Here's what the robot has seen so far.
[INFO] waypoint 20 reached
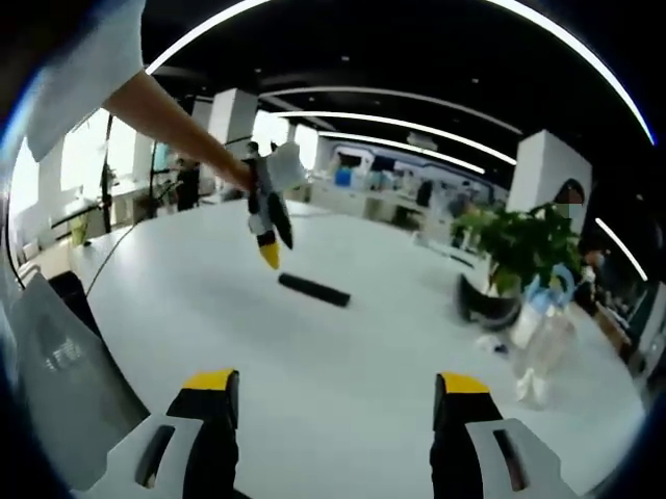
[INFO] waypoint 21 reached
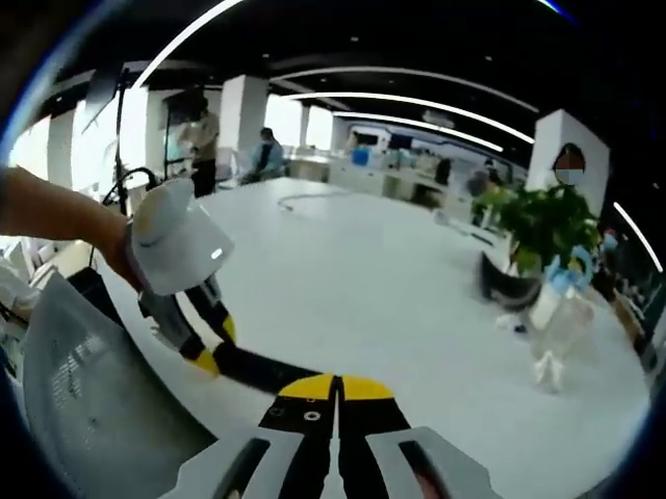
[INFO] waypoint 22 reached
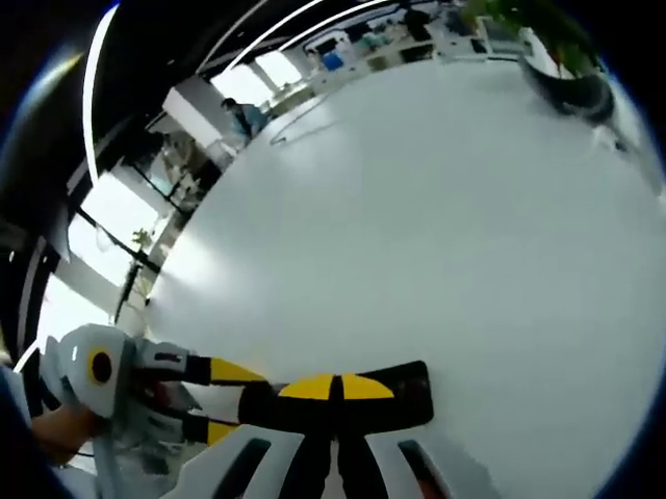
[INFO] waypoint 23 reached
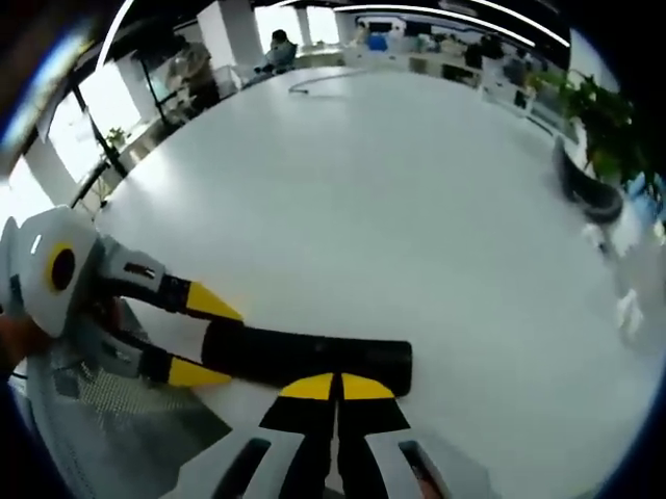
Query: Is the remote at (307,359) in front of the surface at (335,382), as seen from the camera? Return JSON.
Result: {"estimate": false}
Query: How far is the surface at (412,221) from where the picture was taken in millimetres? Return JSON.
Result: {"estimate_mm": 193}
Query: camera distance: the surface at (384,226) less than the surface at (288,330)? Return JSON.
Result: {"estimate": false}
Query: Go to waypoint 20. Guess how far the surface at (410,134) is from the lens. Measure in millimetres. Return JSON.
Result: {"estimate_mm": 4244}
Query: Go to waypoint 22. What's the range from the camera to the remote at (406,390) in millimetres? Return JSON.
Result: {"estimate_mm": 102}
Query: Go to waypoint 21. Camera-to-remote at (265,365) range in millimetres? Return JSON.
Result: {"estimate_mm": 220}
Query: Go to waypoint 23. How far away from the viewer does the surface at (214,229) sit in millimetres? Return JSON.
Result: {"estimate_mm": 221}
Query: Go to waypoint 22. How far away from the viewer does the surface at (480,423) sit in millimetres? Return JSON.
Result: {"estimate_mm": 78}
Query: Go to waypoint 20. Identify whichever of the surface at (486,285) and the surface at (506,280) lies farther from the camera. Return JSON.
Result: {"estimate": "surface at (486,285)"}
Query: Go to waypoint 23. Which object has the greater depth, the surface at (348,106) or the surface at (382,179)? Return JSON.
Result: {"estimate": "surface at (348,106)"}
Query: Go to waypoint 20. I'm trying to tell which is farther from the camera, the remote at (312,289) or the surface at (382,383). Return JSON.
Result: {"estimate": "remote at (312,289)"}
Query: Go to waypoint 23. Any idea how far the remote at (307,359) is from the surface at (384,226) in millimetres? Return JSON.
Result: {"estimate_mm": 131}
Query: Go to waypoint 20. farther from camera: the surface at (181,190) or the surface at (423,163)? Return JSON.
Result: {"estimate": "surface at (423,163)"}
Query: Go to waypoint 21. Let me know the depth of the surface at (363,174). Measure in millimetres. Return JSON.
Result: {"estimate_mm": 2639}
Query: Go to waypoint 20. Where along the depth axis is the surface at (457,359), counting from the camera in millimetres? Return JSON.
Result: {"estimate_mm": 308}
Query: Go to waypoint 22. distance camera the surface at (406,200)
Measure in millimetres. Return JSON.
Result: {"estimate_mm": 190}
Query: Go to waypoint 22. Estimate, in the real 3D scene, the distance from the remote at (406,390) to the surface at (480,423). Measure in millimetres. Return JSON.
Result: {"estimate_mm": 51}
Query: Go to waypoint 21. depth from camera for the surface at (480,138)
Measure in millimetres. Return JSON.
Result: {"estimate_mm": 3587}
